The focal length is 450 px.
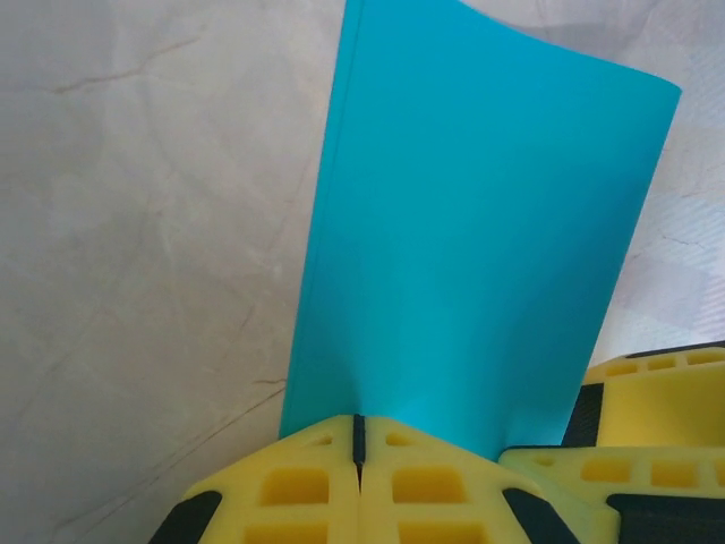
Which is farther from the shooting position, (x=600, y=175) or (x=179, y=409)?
(x=600, y=175)

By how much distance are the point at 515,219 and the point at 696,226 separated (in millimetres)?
160

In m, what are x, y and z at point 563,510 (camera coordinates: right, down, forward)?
(0.042, 0.047, 0.088)

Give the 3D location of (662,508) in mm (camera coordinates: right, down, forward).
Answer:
(54, 41, 78)

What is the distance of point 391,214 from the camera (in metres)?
0.081

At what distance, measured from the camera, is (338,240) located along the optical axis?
0.076 metres

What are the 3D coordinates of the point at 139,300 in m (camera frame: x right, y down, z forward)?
(-0.028, 0.004, 0.058)

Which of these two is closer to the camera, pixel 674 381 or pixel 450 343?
pixel 450 343

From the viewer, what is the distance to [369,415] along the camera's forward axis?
9.4 centimetres

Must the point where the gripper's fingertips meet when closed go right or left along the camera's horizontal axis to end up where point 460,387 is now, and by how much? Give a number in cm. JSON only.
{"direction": "right", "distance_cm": 2.5}

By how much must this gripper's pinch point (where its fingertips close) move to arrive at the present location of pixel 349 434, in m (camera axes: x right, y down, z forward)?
(-0.002, -0.006, -0.013)

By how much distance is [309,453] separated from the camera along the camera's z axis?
0.074m

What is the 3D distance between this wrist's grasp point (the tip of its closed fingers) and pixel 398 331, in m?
0.025

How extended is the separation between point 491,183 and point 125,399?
0.256ft

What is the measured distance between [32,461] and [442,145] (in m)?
0.079

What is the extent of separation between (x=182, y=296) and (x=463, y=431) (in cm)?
8.4

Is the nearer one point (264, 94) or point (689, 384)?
point (264, 94)

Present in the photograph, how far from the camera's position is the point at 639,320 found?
195mm

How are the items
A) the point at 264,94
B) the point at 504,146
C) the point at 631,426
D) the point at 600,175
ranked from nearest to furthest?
the point at 264,94 < the point at 504,146 < the point at 600,175 < the point at 631,426

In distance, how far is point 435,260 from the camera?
0.299ft

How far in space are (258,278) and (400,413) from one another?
50mm

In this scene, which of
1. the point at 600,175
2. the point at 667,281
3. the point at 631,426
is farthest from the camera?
the point at 667,281

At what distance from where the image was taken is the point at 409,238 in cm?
8.5

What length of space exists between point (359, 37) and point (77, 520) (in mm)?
81

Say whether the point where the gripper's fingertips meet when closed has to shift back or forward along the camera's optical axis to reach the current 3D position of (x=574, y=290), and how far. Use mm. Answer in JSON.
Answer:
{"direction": "forward", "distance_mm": 34}

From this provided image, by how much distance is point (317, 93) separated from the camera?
0.065 meters

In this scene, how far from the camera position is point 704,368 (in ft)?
0.421
